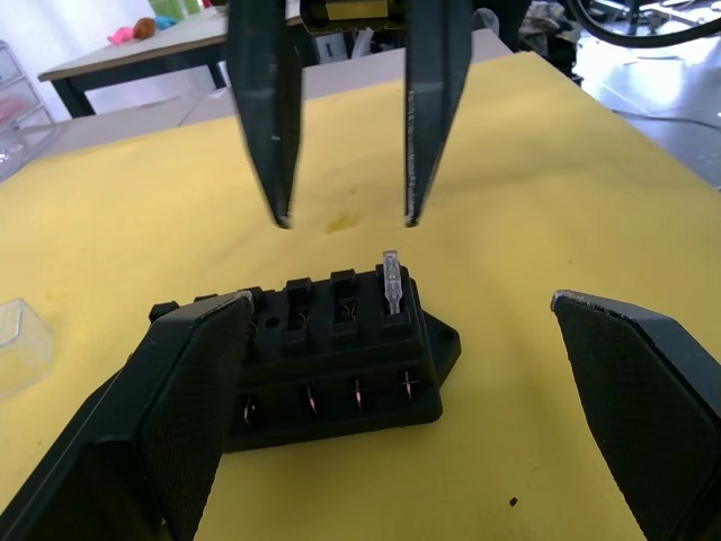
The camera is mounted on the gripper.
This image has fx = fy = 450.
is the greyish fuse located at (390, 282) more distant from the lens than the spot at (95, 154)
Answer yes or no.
no
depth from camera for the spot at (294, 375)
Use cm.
12.4 cm
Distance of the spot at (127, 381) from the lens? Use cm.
6.4 cm
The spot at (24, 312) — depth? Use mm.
207 mm
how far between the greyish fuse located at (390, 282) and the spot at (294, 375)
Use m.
0.038 m
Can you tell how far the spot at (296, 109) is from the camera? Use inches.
4.9 in
